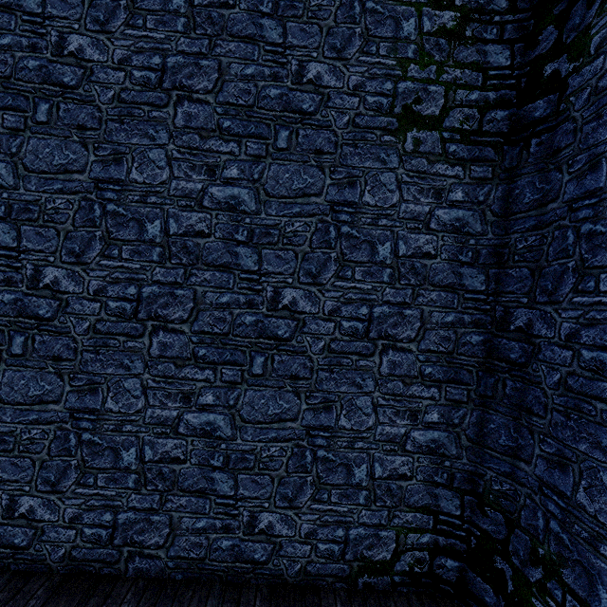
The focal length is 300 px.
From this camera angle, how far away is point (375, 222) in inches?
186

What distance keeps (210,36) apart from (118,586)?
27.0ft

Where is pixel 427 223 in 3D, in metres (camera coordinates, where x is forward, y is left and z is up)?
(4.76, -1.94, 1.26)

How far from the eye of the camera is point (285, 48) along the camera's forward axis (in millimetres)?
4621

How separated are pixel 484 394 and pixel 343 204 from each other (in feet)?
11.9

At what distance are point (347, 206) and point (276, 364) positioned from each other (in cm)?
268

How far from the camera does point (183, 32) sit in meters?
4.54

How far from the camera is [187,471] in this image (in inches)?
181

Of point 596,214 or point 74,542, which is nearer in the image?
point 596,214

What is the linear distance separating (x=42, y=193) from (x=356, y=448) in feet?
19.9

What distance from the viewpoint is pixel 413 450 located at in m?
4.78

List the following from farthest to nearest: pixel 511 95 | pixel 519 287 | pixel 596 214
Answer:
pixel 511 95 → pixel 519 287 → pixel 596 214

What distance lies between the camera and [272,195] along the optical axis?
4629mm

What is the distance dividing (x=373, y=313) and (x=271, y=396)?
79.8 inches

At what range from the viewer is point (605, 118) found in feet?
11.4

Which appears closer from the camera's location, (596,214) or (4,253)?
(596,214)

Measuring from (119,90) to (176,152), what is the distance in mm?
1221

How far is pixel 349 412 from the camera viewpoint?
15.5 feet

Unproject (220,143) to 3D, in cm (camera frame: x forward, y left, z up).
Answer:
(458, 125, 241)

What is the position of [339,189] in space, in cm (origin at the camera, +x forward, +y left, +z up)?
(468, -55, 176)

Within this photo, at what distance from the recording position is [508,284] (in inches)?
178

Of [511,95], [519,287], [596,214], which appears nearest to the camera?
[596,214]
